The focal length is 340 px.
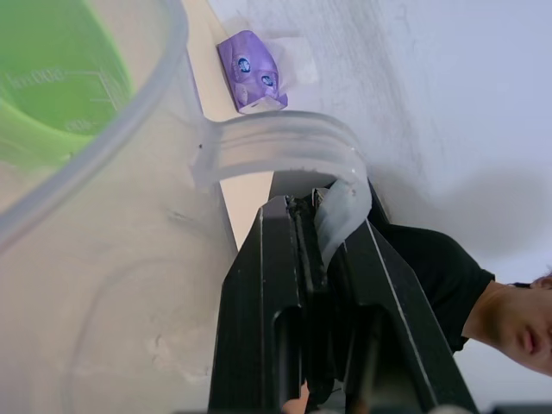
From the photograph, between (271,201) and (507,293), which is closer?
(271,201)

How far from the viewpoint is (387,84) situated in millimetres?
719

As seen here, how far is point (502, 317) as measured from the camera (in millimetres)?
799

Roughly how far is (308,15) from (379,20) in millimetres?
137

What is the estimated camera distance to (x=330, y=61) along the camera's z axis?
2.308 feet

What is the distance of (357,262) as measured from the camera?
0.201ft

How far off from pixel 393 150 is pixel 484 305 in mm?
452

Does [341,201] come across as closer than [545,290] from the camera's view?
Yes

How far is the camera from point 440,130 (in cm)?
76.7

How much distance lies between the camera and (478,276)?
2.756 feet

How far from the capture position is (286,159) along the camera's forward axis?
0.065 metres

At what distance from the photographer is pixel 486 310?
0.830m

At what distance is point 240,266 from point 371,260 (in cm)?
2.4

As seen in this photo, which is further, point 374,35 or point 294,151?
point 374,35

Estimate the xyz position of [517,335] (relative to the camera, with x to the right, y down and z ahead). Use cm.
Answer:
(55.9, 30.0, 76.6)

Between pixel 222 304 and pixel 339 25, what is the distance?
0.722m

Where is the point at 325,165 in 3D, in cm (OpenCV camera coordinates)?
(0.9, -0.7, 6.4)
